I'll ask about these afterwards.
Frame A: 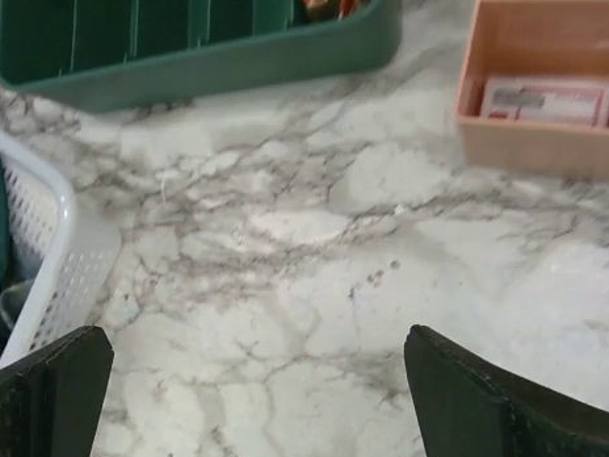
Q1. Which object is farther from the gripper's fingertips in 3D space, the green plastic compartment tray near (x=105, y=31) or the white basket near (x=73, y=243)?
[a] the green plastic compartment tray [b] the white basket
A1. a

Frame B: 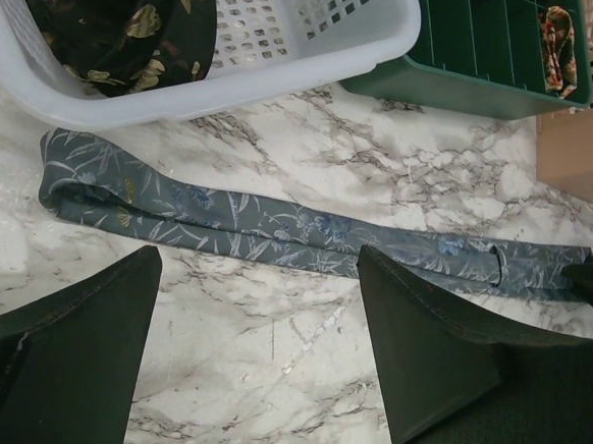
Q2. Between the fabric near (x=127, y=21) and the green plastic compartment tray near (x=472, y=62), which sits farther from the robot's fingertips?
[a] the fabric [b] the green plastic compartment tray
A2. b

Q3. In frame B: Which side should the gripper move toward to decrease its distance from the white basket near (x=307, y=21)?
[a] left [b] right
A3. b

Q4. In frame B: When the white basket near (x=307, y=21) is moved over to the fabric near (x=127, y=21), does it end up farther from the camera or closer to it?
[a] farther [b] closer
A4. b

